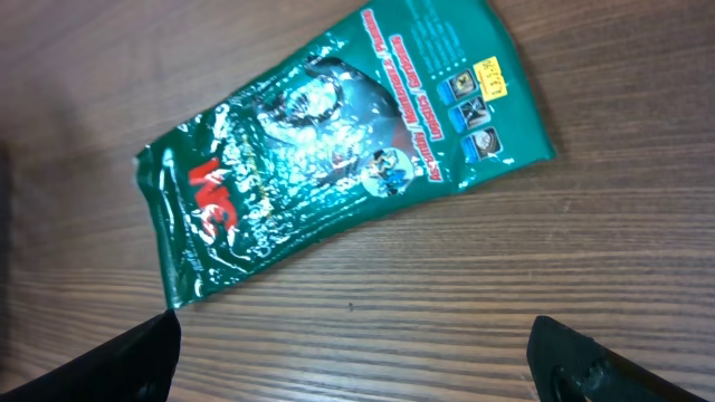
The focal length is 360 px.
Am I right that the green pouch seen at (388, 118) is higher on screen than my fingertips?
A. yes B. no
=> A. yes
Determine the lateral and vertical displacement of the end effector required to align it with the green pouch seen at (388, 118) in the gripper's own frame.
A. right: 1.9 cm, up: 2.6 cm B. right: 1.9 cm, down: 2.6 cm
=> A. right: 1.9 cm, up: 2.6 cm
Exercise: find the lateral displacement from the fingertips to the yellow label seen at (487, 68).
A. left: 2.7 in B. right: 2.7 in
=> B. right: 2.7 in
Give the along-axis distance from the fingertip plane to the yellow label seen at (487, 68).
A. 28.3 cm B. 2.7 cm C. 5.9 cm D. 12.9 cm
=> D. 12.9 cm
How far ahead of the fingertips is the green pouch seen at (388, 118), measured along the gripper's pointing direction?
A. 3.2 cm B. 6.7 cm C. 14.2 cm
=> C. 14.2 cm
